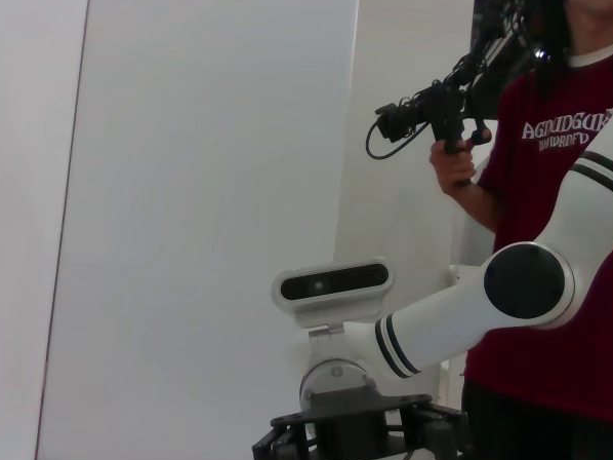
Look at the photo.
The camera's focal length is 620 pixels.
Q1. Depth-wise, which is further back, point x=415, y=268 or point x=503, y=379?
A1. Point x=415, y=268.

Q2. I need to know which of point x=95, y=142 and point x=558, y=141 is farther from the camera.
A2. Point x=558, y=141.

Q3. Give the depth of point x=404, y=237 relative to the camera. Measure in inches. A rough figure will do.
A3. 74 inches.

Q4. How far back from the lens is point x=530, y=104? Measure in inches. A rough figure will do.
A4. 43 inches.

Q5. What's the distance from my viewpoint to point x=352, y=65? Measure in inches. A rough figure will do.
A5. 35 inches.

